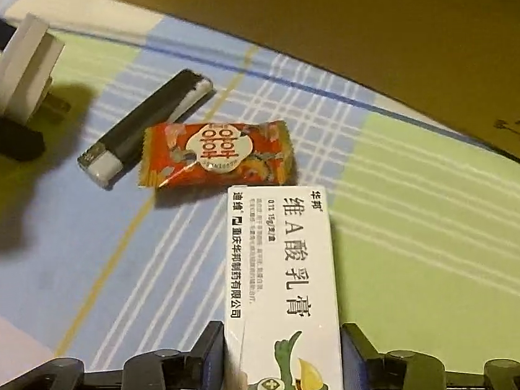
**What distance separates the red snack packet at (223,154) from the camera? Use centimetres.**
roughly 20 centimetres

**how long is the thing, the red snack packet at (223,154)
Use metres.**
roughly 0.07 metres

